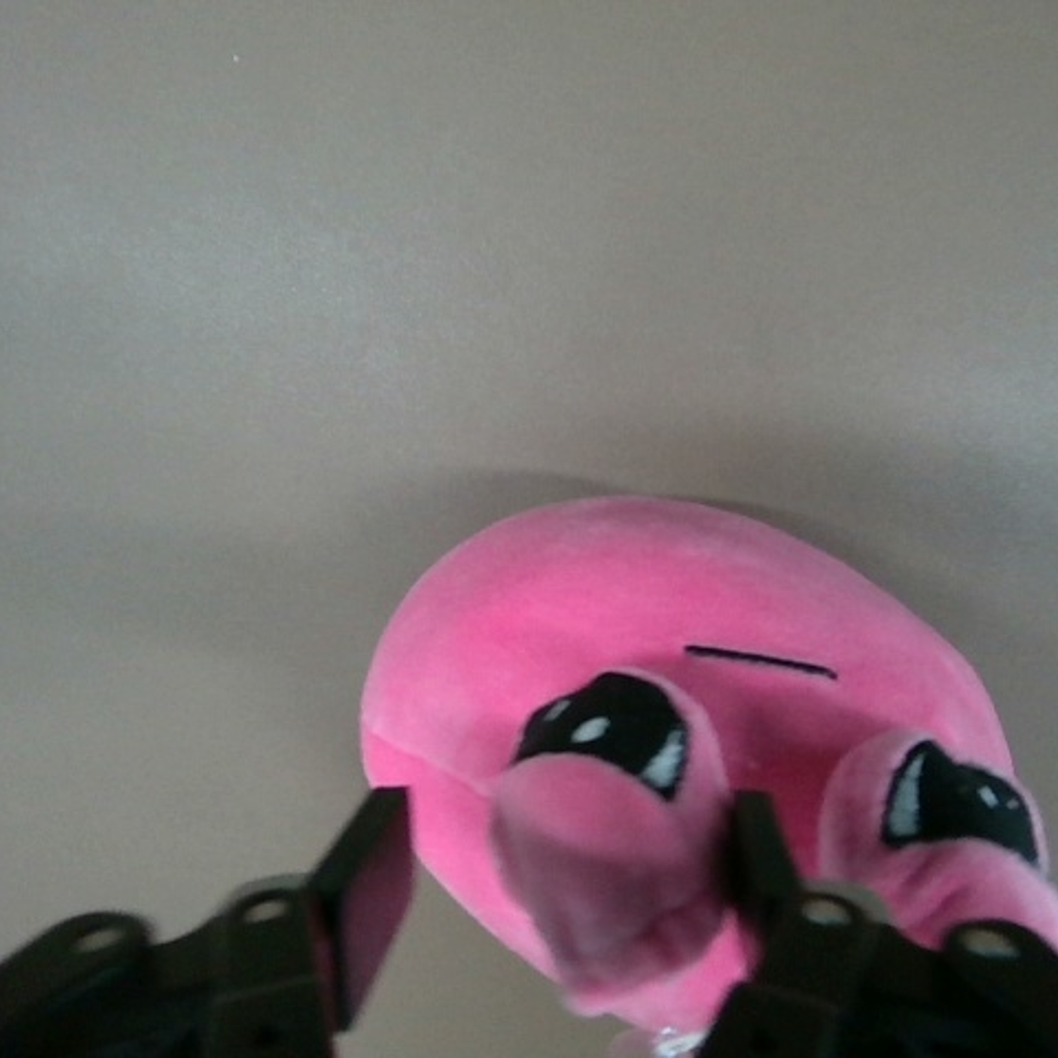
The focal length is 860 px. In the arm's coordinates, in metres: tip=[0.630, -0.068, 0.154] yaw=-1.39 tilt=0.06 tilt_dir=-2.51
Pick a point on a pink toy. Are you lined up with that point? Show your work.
Pink toy: pixel (622, 748)
Spot straight below the gripper: (568, 861)
Offset right in the image ≈ 0.011 m
Offset up in the image ≈ 0.022 m
Image right, in the arm's axes = (cos(yaw), sin(yaw)) = (cos(-1.39), sin(-1.39)) = (0.180, -0.984)
Image up, in the arm's axes = (-sin(yaw), cos(yaw)) = (0.984, 0.180)
Move = offset right * image right + offset up * image up = 0.011 * (0.180, -0.984) + 0.022 * (0.984, 0.180) = (0.024, -0.007) m
Goal = tip + move = (0.630, -0.068) + (0.024, -0.007) = (0.654, -0.075) m
Length of the move = sqrt(0.024^2 + (-0.007)^2) = 0.025 m
Lined up (within 0.02 m)? 0.025 >= 0.02, so no
